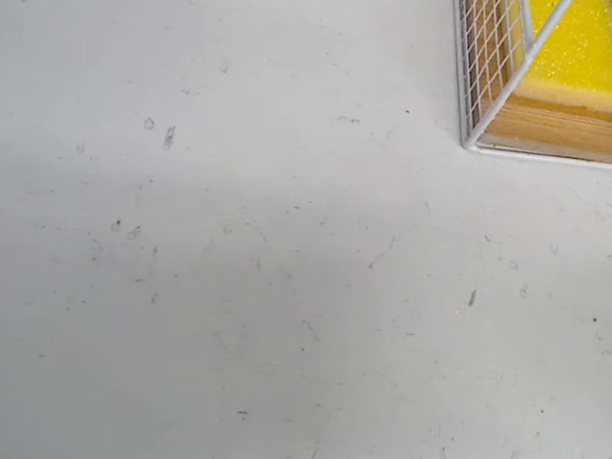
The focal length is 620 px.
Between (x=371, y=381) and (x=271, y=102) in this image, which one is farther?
(x=271, y=102)

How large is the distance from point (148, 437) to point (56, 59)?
16.6 cm

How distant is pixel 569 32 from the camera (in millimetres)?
329

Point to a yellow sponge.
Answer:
[569,19]

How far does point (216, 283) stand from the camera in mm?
287

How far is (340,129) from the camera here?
0.325 meters

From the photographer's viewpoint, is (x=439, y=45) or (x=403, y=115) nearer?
(x=403, y=115)

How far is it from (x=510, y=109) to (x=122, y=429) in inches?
8.98

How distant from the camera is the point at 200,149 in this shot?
1.020ft

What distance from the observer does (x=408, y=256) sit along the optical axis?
0.994 feet

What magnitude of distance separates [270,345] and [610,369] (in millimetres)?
165

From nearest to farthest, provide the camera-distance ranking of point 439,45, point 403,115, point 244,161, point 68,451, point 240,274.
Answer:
point 68,451
point 240,274
point 244,161
point 403,115
point 439,45

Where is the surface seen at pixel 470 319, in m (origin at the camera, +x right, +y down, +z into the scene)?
(0.079, 0.040, 0.294)

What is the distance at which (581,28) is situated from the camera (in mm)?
332

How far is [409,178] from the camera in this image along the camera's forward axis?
0.319 metres

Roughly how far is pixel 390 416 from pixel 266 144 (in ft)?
0.435

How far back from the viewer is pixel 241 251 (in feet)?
0.965

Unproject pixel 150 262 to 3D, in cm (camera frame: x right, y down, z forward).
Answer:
(-6.1, 1.1, 28.8)
